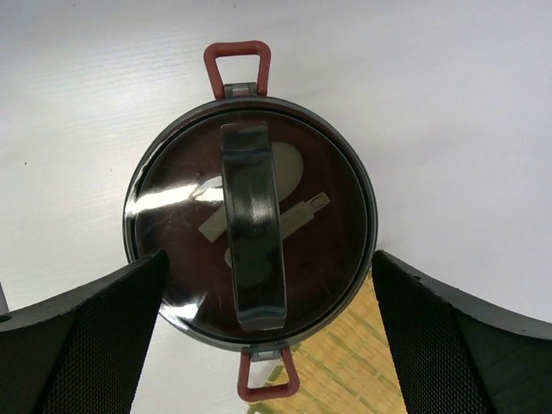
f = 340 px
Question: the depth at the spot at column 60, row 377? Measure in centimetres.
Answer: 7.5

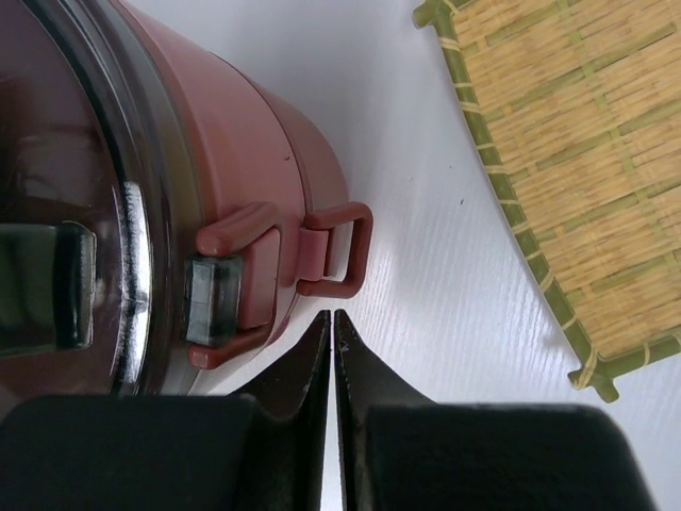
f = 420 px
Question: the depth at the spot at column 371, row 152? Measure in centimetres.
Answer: 24.2

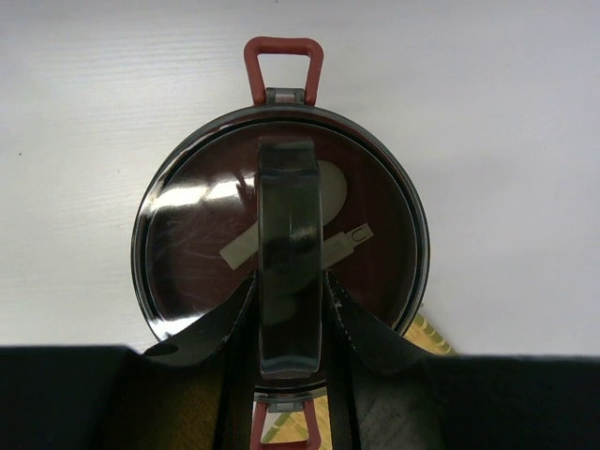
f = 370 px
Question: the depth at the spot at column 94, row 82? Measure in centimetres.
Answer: 32.3

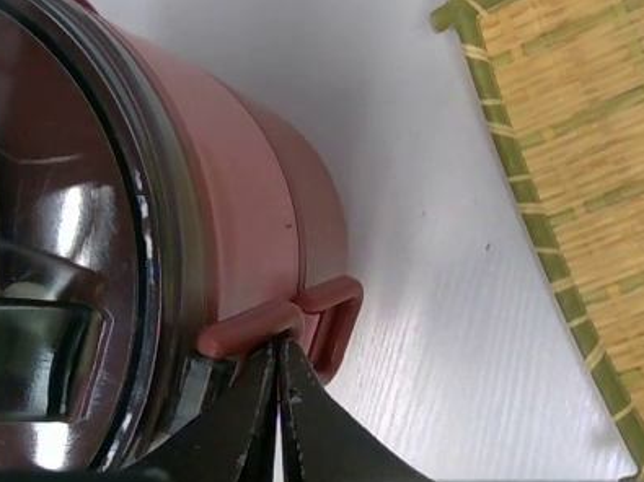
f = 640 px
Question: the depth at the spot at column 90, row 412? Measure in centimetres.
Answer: 12.9

